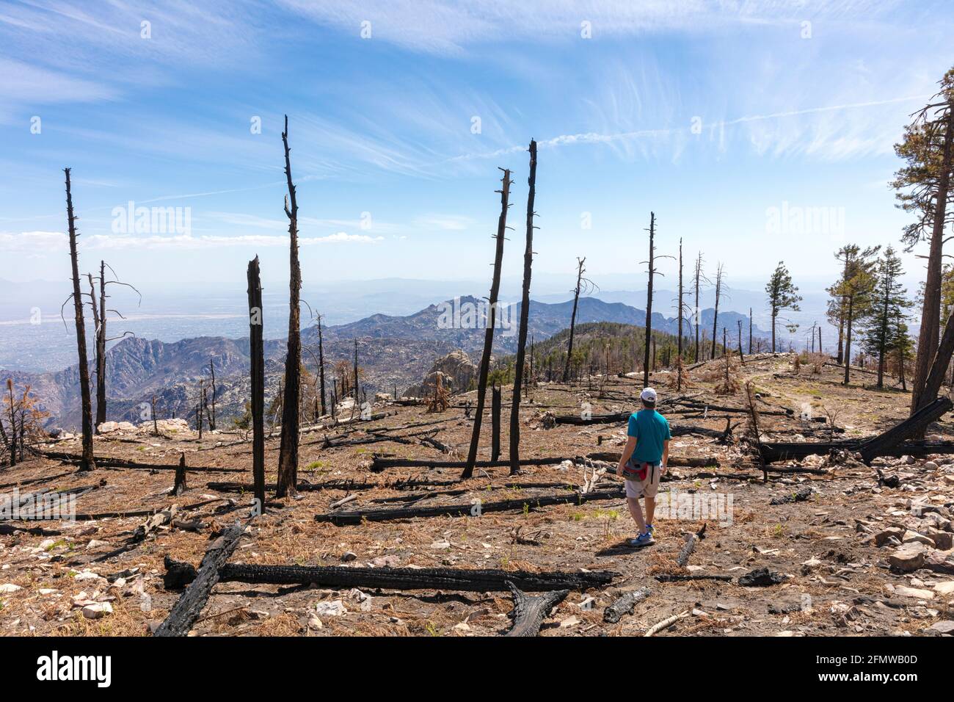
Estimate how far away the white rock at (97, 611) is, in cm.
639.5
